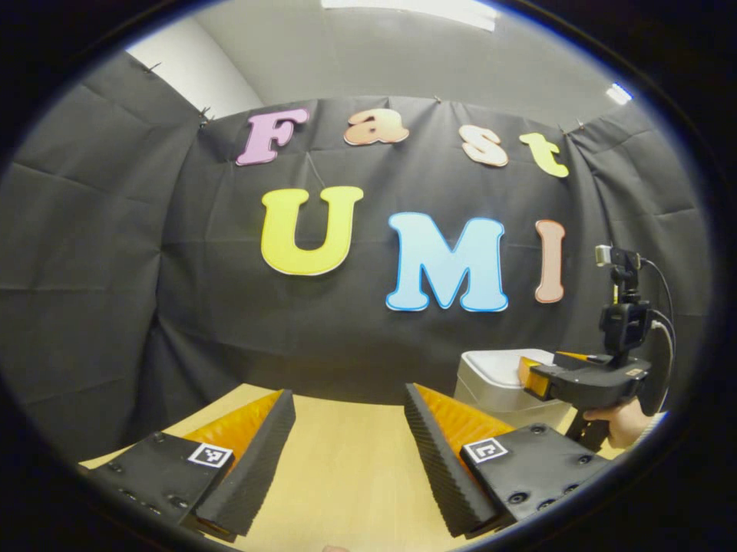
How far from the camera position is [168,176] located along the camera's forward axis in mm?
767

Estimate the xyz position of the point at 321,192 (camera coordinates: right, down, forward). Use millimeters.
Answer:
(-166, -349, 835)

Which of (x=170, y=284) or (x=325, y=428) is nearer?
(x=325, y=428)

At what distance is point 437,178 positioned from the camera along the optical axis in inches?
33.53

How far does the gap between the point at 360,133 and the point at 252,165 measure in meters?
0.484

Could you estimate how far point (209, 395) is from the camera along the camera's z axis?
2.447 ft

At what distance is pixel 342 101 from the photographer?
92.0 cm

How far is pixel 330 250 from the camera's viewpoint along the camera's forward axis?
793 mm

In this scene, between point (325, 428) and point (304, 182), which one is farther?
point (304, 182)

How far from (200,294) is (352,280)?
581 mm

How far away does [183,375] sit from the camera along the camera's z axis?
73.8 cm

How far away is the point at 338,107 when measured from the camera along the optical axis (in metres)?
0.913

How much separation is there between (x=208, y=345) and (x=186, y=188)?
31.81 inches

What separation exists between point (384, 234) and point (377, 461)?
0.758m

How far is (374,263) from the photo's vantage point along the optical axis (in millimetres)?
796

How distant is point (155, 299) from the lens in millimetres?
743

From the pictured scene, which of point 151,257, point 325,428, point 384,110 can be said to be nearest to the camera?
point 325,428

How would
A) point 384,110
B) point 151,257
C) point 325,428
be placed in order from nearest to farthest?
point 325,428
point 151,257
point 384,110

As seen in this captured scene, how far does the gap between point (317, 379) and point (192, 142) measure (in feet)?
4.751

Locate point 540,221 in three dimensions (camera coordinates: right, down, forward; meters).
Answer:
(0.737, -0.265, 0.831)

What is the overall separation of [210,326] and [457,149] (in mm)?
1279

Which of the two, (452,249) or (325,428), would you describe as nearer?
(325,428)

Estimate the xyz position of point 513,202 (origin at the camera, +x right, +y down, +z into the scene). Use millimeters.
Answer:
(606, -347, 850)
